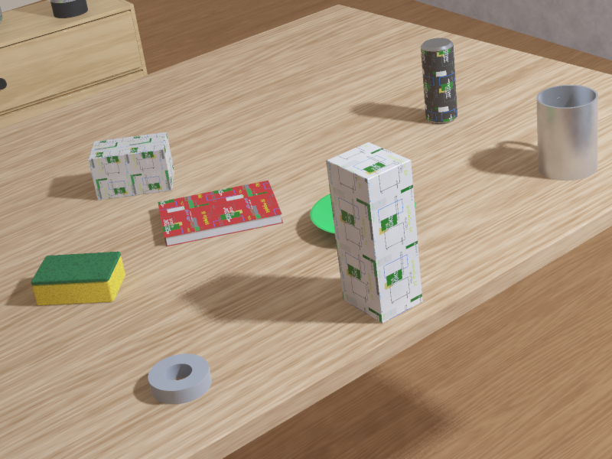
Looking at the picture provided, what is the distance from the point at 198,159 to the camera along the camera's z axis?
5.970 ft

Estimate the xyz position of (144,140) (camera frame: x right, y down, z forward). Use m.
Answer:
(-0.255, -0.140, 1.733)

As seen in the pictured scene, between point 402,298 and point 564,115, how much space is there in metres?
0.41

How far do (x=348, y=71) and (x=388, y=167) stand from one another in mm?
861

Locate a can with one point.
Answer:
(439, 80)

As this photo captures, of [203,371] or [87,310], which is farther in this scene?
[87,310]

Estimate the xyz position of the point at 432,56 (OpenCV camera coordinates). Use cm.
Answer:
(20.3, -27.7, 176.7)

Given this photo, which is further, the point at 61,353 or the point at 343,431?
the point at 343,431

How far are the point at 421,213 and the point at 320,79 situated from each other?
1.916 ft

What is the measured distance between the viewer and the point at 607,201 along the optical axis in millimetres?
1531

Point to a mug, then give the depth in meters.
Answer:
[568,131], 1.561 meters

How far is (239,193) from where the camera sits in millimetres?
1657

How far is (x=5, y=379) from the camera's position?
4.353 ft

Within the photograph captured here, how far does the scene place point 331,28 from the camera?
2.32 m

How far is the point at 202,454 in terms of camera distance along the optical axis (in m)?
1.17

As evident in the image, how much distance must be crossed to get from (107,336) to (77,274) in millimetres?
114

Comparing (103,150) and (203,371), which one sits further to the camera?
(103,150)

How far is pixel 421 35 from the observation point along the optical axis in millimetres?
2215

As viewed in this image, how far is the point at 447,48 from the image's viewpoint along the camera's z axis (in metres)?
1.76
